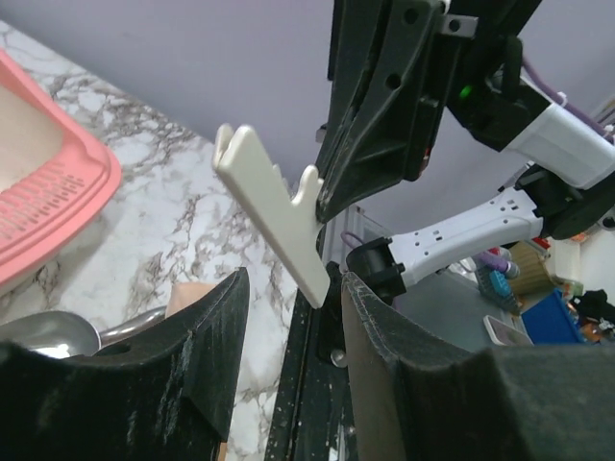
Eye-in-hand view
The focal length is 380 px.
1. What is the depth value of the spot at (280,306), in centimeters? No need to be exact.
That's 56 centimeters.
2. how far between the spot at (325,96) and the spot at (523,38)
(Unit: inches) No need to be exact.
approx 13 inches
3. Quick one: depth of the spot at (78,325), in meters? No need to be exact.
Roughly 0.36 meters from the viewpoint.
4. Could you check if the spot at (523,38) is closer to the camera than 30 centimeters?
no
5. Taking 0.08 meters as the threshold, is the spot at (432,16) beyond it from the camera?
yes
